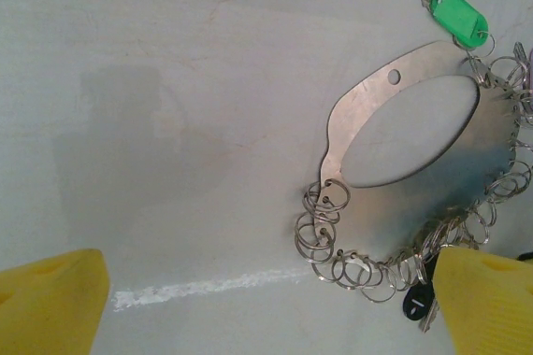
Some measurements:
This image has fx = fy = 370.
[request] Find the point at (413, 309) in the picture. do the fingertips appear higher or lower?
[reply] higher
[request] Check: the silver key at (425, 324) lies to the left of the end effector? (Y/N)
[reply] N
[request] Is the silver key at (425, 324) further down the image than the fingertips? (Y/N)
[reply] Y
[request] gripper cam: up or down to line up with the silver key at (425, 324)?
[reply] down
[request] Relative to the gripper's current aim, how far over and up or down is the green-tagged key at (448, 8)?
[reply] right: 10.9 cm, up: 4.3 cm
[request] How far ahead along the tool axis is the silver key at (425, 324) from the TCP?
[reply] approx. 9.6 cm
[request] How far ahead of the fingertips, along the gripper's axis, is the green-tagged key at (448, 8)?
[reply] approx. 16.3 cm
